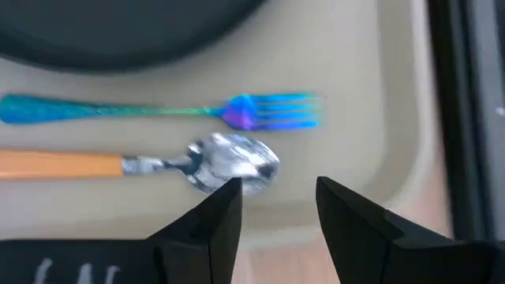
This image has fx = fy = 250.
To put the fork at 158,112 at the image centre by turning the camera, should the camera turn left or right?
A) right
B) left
B) left
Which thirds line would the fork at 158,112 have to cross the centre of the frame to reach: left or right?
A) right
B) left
A) right
